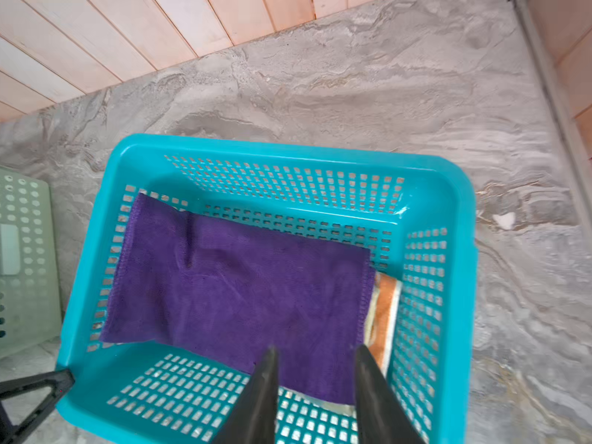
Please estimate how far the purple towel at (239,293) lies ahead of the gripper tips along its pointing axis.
13.5 cm
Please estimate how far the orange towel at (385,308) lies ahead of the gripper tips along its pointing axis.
11.9 cm
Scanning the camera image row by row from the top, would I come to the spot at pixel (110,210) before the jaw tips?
yes
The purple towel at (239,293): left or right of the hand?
left
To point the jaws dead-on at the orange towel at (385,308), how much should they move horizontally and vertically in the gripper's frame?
right by 7.0 cm; down by 9.7 cm
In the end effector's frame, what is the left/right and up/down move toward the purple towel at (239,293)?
left by 7.7 cm; down by 9.2 cm
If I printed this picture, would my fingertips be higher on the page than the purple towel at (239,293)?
no
